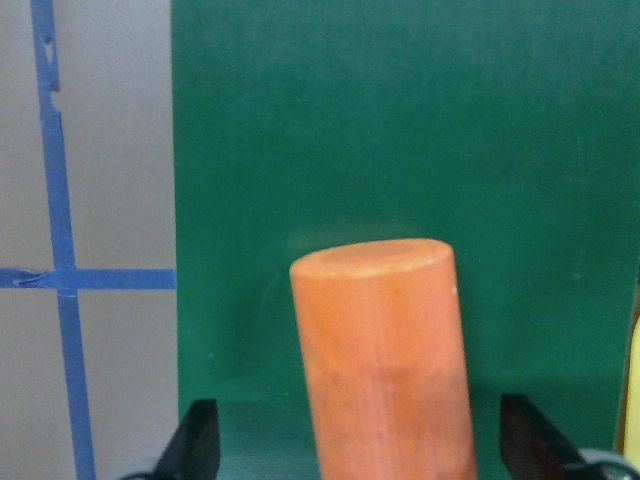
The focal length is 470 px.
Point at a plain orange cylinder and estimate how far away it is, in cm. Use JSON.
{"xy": [385, 349], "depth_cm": 12.4}
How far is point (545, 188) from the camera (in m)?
0.145
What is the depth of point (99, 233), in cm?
22.1
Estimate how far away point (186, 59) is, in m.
0.141
